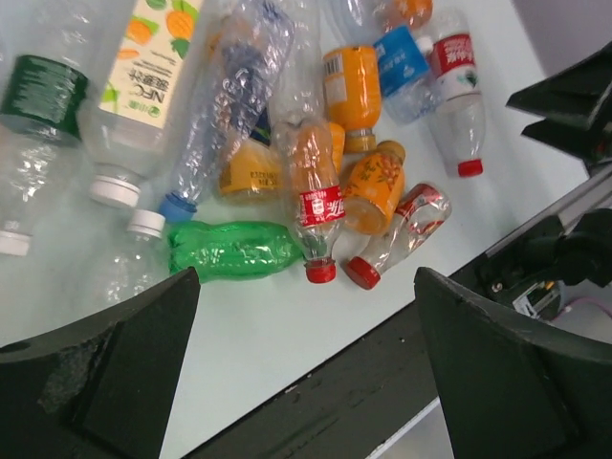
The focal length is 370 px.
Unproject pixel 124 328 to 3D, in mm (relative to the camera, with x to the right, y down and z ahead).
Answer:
(-46, 24, 92)

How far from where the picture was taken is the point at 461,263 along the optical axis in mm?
523

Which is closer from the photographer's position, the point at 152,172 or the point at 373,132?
the point at 152,172

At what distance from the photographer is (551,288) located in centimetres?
57.3

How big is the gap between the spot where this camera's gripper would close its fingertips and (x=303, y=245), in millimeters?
217

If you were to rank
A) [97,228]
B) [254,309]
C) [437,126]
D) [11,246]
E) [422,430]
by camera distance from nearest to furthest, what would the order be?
[11,246] → [97,228] → [254,309] → [422,430] → [437,126]

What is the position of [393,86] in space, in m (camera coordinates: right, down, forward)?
(0.107, -0.185, 0.471)

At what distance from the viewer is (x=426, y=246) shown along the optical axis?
50.3 centimetres

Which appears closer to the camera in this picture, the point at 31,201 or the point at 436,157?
the point at 31,201

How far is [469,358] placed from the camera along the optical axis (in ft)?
0.325

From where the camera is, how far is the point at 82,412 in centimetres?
7.5

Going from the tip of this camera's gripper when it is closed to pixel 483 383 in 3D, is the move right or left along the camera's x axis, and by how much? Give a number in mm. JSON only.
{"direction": "right", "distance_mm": 45}

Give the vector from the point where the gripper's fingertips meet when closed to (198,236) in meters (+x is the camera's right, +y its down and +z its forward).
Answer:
(-0.103, -0.014, 0.202)

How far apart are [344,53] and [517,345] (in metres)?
0.405

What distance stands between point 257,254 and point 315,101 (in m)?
0.179

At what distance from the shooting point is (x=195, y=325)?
1.250 feet

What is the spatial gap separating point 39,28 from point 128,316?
37.8 cm

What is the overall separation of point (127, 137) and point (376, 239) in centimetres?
27.5

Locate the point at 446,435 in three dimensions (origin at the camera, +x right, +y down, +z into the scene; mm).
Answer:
(176, 261, 476)

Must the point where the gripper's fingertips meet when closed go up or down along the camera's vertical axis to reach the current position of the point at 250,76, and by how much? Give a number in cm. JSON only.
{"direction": "up", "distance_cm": 16.1}

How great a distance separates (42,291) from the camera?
33.5 centimetres

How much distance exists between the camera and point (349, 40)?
0.490 meters

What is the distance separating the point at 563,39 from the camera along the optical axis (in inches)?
25.82

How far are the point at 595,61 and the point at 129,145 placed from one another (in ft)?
1.360

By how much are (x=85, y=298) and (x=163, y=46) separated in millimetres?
240

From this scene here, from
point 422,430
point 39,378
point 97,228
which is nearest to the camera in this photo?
point 39,378

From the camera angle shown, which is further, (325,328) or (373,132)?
(373,132)
